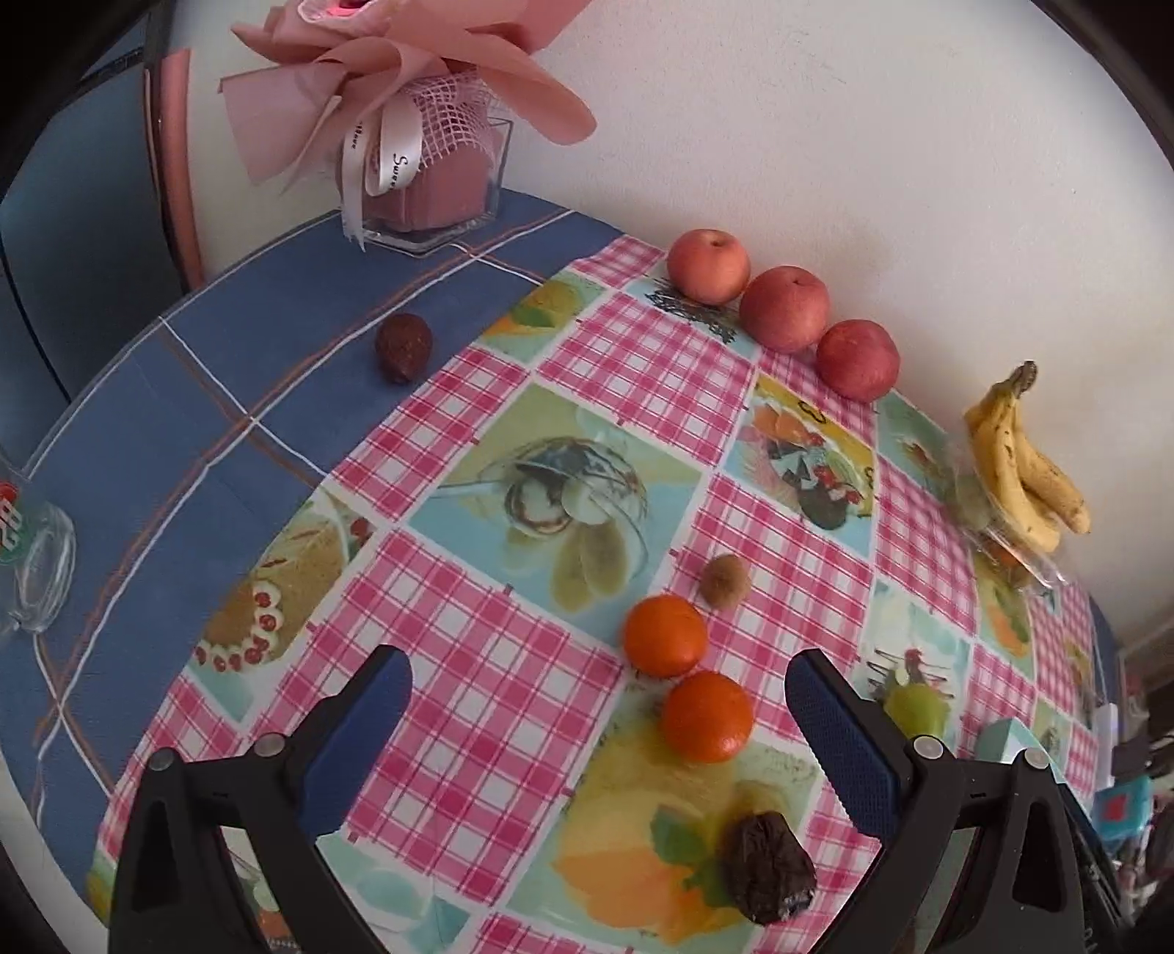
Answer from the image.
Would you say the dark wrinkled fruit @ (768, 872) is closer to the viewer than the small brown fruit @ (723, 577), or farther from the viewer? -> Closer.
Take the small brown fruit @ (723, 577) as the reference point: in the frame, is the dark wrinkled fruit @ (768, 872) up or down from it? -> Down.
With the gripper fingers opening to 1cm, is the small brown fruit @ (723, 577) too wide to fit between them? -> Yes.
